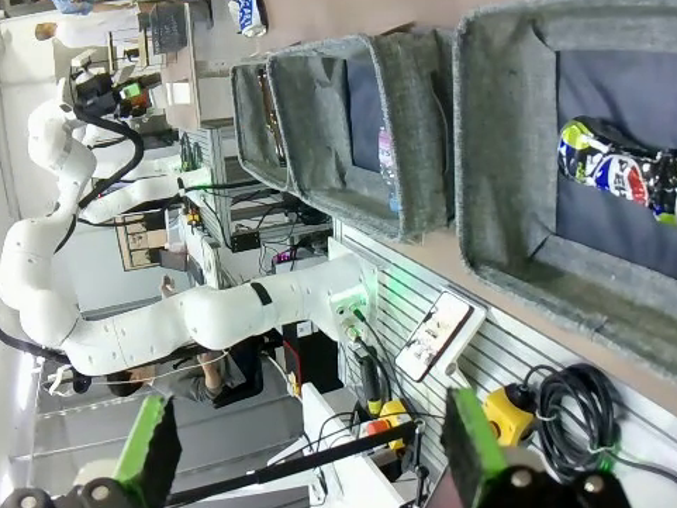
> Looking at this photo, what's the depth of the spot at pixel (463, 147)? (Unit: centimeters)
39.9
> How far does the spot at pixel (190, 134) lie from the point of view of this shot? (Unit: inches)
99.5
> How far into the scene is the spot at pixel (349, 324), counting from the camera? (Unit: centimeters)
107.9
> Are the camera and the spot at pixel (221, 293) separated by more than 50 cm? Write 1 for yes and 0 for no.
1
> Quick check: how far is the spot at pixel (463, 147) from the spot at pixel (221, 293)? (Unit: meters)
0.709
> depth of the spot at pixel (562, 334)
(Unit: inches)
17.1
